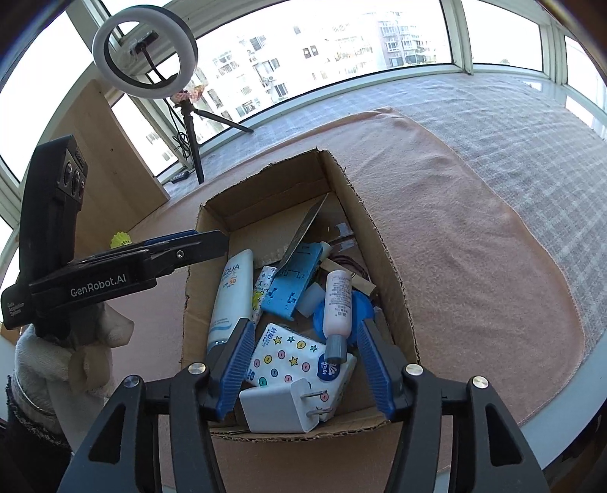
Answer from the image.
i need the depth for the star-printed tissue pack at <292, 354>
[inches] Close to 6.4 in.
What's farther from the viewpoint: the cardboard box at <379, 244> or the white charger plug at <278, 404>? The cardboard box is deeper.
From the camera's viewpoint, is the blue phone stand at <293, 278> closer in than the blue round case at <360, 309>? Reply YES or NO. NO
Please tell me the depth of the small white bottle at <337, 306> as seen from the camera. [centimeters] It's 17.0 cm away.
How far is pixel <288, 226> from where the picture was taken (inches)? Looks like 10.9 in.
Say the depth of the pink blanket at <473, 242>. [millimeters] About 187 mm.
